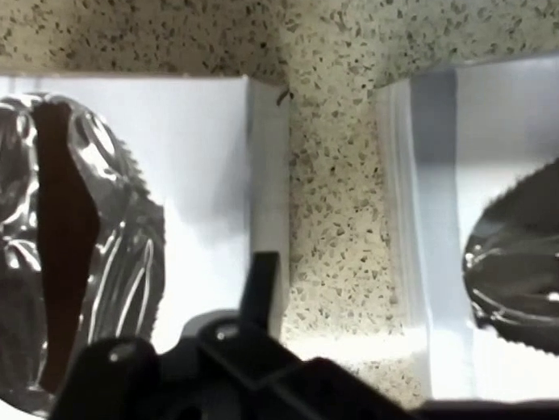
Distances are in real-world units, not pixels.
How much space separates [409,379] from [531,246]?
7.00 inches

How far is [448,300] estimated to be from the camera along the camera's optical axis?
165 millimetres

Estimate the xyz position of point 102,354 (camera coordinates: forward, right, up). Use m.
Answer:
(0.109, -0.031, -0.026)

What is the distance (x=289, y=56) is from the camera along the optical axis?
0.286m

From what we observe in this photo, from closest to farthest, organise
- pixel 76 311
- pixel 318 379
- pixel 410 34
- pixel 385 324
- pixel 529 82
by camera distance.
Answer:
pixel 318 379, pixel 529 82, pixel 76 311, pixel 410 34, pixel 385 324

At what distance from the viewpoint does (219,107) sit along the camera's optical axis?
0.161 m

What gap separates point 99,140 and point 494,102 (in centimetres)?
10.7

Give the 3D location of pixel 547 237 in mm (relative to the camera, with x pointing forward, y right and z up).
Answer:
(155, 73, -7)

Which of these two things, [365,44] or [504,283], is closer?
[504,283]

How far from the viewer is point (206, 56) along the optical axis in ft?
0.950

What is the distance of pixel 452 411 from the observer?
0.093m

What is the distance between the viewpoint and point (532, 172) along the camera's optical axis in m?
0.154

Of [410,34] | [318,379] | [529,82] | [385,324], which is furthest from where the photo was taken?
[385,324]

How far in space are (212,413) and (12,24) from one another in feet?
0.812

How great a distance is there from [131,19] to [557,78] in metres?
0.207

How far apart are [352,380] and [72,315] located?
0.107 m

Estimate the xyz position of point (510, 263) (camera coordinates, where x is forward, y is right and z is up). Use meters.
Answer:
(0.158, 0.064, -0.015)

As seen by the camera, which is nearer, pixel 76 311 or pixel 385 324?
pixel 76 311

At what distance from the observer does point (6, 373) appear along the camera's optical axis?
0.587ft

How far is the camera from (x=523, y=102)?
0.152 meters

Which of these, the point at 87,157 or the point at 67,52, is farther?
the point at 67,52

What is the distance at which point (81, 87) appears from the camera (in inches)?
6.44

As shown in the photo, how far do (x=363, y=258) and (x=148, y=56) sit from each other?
0.477 ft
